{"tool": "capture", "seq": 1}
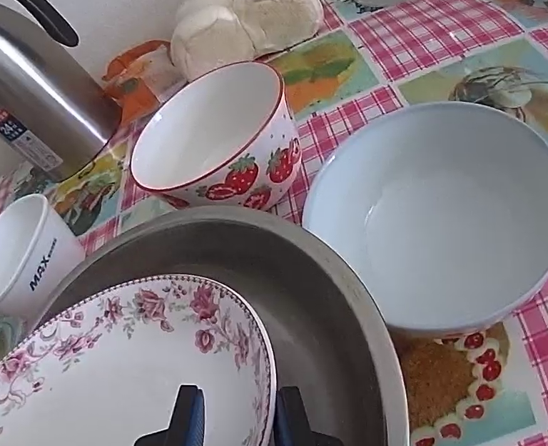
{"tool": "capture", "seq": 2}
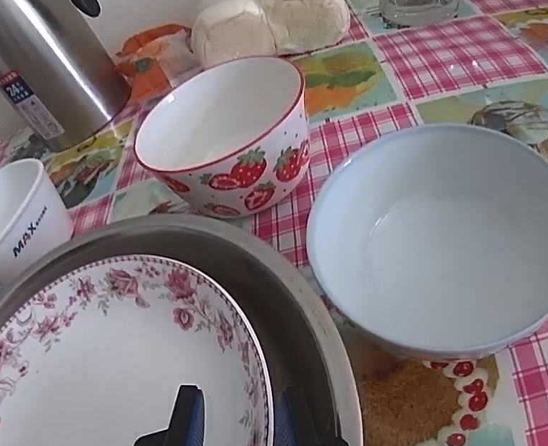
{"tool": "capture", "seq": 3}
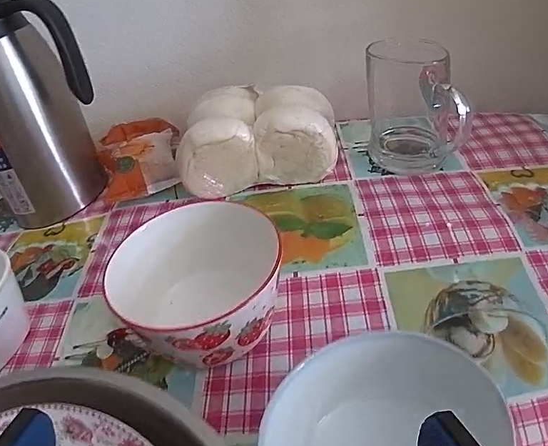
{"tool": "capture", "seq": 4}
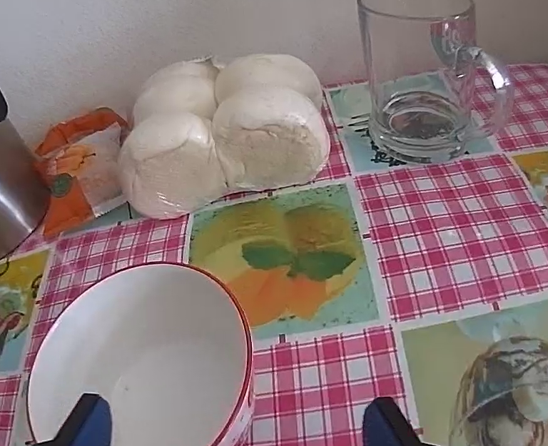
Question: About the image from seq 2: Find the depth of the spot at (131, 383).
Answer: 0.19 m

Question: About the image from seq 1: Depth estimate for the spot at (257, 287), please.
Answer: 0.20 m

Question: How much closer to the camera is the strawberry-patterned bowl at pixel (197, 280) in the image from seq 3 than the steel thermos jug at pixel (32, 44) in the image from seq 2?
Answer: 0.06 m

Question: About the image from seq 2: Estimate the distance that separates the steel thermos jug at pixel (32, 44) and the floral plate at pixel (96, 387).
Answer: 0.36 m

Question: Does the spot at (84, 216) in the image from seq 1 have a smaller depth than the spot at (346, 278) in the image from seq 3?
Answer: no

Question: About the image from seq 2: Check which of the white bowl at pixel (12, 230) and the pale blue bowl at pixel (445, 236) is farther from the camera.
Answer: the white bowl

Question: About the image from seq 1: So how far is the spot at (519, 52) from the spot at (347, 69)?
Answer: 0.14 m

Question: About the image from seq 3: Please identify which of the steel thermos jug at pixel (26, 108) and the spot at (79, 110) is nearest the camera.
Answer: the steel thermos jug at pixel (26, 108)

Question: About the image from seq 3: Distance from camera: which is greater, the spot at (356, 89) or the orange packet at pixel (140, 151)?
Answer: the spot at (356, 89)

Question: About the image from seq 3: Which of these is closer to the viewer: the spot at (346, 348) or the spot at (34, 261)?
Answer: the spot at (346, 348)

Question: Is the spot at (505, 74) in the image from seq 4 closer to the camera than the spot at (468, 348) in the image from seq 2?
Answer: no

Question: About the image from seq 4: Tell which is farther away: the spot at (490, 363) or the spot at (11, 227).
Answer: the spot at (11, 227)

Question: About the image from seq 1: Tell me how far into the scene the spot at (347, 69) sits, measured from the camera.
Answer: 0.34 m

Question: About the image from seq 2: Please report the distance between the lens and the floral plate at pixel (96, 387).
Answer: 0.20 m

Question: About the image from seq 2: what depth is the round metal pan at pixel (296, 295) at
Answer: 0.16 m

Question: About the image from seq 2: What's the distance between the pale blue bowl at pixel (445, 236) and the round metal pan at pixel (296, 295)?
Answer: 0.08 m

